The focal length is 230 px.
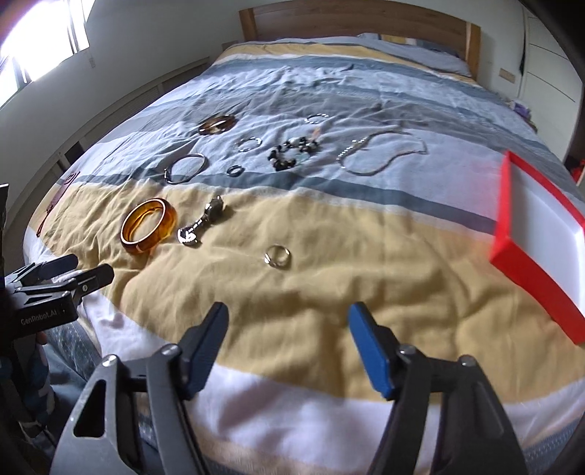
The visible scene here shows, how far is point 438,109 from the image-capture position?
36.3 centimetres

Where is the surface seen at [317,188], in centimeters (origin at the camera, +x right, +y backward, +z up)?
(2.9, -22.3, 5.9)

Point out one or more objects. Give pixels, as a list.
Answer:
- red box (538, 255)
- small ring (278, 255)

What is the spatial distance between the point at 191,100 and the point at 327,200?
25.74 inches

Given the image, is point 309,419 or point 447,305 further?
point 447,305

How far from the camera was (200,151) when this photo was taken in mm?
315

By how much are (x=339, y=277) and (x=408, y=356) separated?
0.314 ft

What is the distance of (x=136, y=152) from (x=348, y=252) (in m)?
0.471

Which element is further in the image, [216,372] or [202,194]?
[202,194]

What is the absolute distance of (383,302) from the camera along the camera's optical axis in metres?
0.150

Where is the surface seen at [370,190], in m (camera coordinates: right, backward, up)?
(0.083, -0.216, 0.057)

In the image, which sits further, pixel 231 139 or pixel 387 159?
pixel 231 139

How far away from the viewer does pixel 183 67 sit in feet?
4.221

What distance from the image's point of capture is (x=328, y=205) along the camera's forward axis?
8.15 inches

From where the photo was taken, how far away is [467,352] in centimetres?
11.6

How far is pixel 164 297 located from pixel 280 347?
0.341ft

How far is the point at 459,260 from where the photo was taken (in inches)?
6.25

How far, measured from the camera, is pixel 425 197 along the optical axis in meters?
0.204
